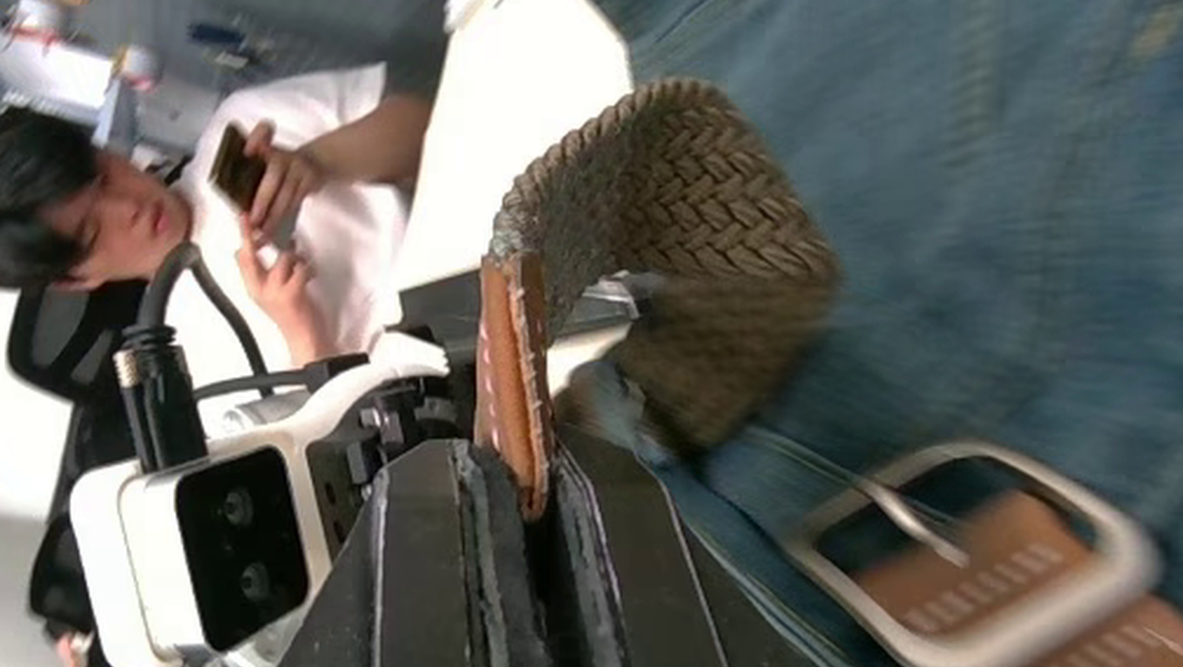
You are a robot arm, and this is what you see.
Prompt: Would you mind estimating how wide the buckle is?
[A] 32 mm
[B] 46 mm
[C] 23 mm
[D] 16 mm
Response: [B]

